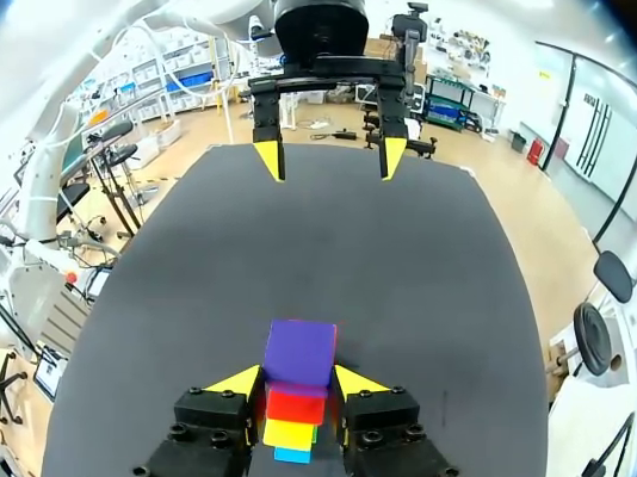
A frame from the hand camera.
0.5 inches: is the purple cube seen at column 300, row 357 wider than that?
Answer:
Yes
